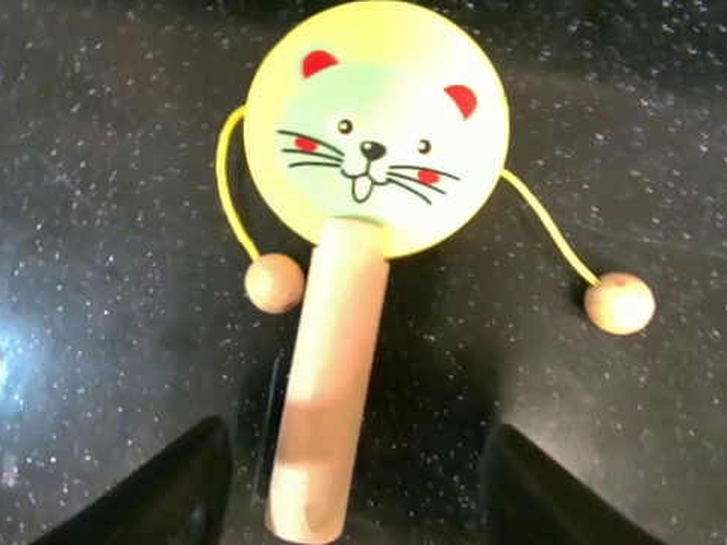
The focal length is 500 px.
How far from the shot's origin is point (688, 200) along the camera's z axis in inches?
4.08

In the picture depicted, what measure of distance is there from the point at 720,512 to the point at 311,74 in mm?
127

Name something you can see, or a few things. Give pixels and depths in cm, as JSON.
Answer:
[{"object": "wooden rattle drum", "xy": [367, 137], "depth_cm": 9.6}]

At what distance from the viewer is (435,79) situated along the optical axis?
9.5 centimetres

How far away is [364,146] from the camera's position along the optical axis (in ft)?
0.32

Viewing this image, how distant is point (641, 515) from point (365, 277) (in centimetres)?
8.0

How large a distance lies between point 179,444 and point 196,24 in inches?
3.27

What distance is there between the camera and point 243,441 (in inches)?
4.25

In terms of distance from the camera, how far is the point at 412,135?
0.315ft

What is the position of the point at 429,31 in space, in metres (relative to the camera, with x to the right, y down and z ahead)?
(0.013, -0.046, 0.095)

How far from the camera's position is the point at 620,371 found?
0.11 meters

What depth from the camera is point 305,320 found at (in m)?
0.10

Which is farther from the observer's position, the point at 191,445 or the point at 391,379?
the point at 391,379

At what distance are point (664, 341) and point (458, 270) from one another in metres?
0.05

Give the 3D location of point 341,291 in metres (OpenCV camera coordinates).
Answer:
(-0.004, 0.004, 0.095)

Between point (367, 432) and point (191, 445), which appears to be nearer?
point (191, 445)

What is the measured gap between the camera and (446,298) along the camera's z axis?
0.11 metres
